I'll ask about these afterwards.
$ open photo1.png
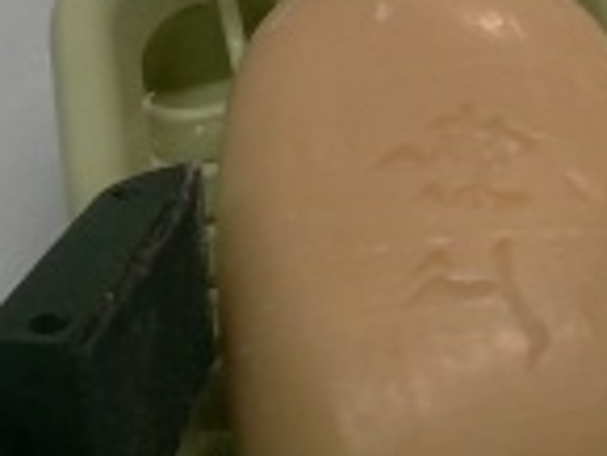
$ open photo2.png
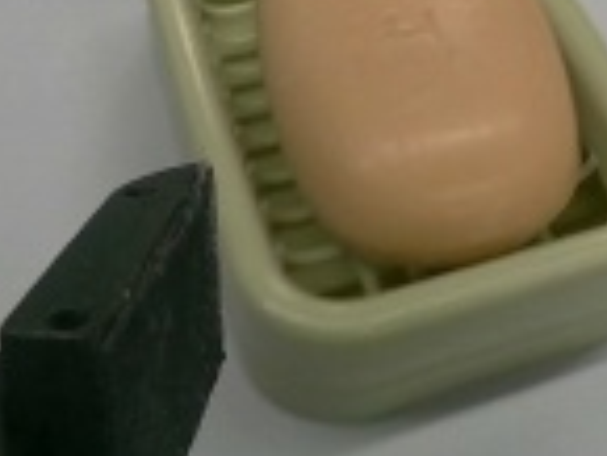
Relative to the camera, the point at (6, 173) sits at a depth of 20.5 centimetres.
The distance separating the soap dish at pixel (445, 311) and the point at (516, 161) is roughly 3.0 centimetres.
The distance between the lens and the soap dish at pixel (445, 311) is 14.9 centimetres.
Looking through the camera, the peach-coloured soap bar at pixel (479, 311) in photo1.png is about 7.6 centimetres away.
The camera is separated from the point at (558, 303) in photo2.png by 15.7 centimetres.
